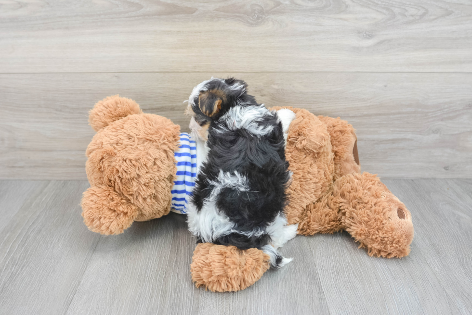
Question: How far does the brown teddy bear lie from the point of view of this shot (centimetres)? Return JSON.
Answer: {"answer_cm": 58.1}

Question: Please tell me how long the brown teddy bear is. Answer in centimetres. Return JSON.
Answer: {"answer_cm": 44.8}

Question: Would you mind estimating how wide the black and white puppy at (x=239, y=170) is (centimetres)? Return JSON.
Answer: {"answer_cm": 11.4}

